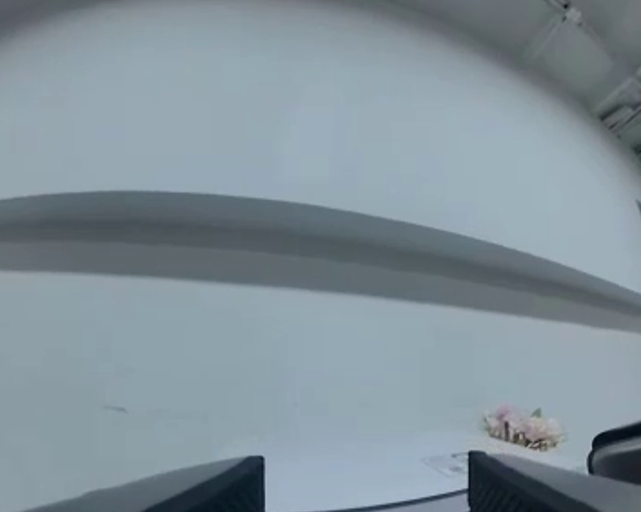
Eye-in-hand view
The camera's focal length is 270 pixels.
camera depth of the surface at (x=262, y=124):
76.7 cm
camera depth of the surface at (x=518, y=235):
76.0 cm
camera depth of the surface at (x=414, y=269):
83.4 cm
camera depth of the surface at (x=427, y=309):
78.2 cm
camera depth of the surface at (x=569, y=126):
125.4 cm
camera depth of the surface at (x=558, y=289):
91.7 cm
